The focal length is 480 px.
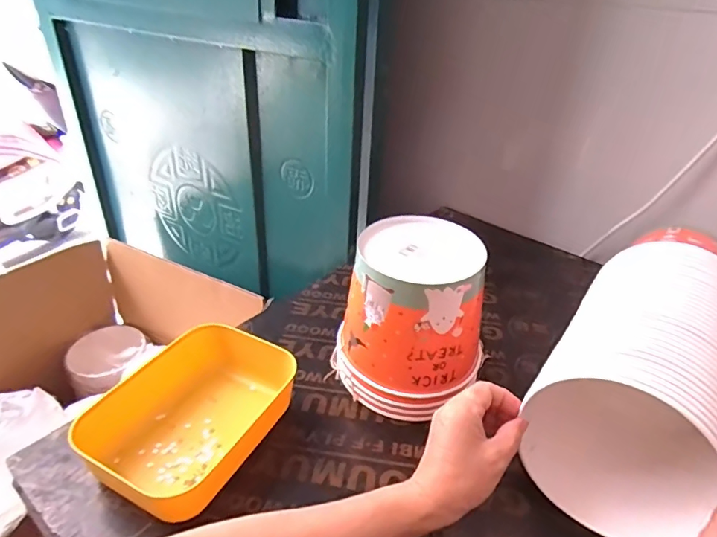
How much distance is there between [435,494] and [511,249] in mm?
589

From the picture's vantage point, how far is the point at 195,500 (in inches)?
15.73

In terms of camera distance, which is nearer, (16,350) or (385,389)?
(385,389)

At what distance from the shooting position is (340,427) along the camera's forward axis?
0.513 m

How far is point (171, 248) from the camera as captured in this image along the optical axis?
1095 millimetres

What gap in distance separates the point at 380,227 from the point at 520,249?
449 millimetres

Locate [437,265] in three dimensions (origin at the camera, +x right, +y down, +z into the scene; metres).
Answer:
(0.080, -0.003, 0.488)

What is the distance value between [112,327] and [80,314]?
8.0 cm

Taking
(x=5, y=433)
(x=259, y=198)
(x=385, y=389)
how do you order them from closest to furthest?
(x=385, y=389) < (x=5, y=433) < (x=259, y=198)

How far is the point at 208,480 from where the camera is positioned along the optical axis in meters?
0.399

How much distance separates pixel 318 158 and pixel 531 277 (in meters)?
0.400

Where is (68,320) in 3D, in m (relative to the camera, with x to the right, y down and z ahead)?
(-0.653, 0.118, 1.091)

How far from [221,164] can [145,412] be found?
509 mm

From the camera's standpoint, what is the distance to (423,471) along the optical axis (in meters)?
0.393

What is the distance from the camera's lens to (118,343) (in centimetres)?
115.7

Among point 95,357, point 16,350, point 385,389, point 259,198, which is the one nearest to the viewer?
point 385,389

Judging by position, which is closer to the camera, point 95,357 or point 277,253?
point 277,253

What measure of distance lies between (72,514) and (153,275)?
86.6 cm

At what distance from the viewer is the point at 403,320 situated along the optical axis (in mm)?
462

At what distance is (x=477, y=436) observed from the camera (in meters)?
0.387

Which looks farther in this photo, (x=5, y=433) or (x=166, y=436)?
(x=5, y=433)

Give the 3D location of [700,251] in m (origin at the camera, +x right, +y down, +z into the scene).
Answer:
(0.373, -0.018, 0.522)

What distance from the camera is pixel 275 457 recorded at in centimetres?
47.8
